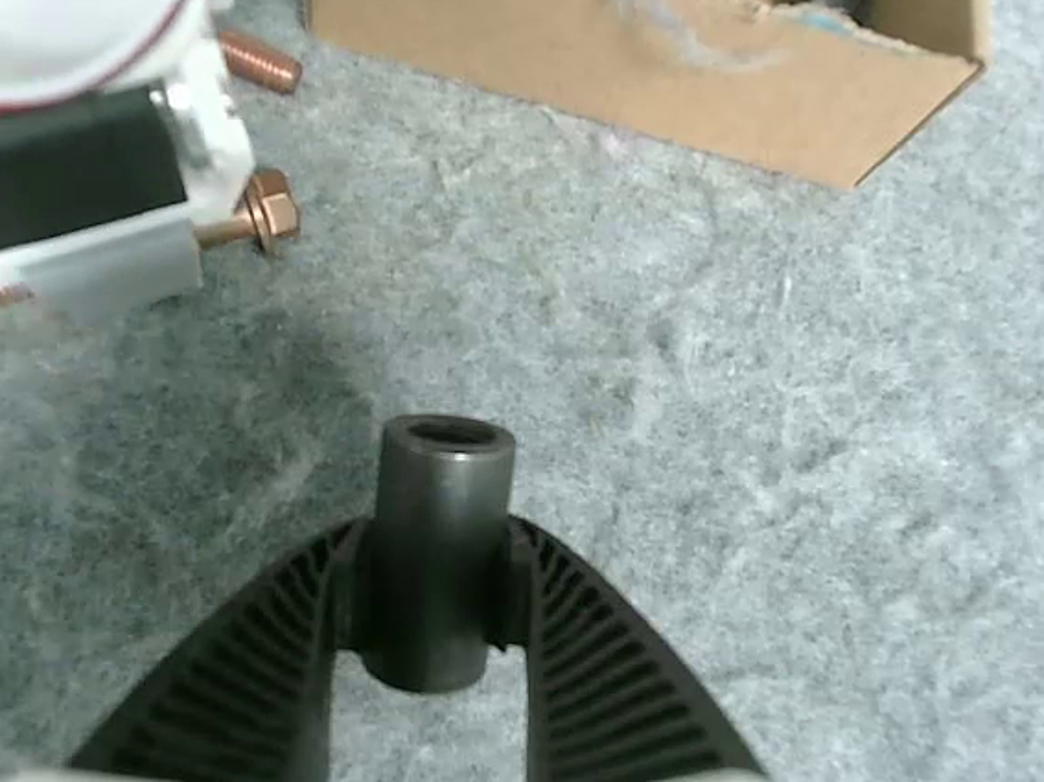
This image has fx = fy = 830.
Give me the width of the black sleeve located at (440, 484), please.
0.8 inches.
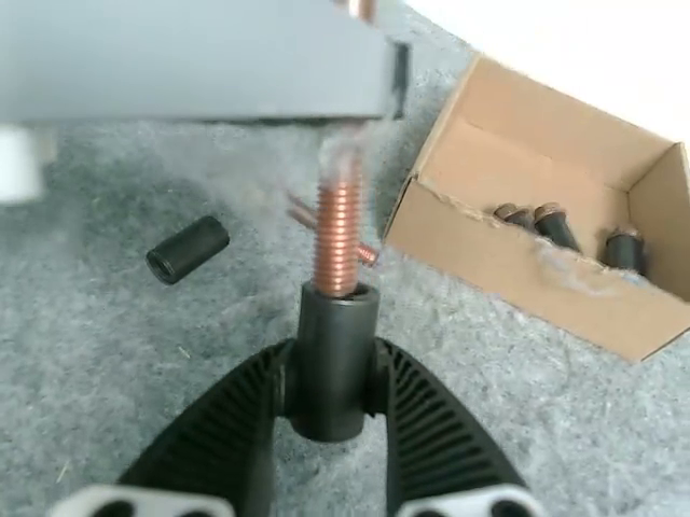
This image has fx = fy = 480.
Give me the width of the spare sleeve located at (188, 248), please.
0.7 inches.
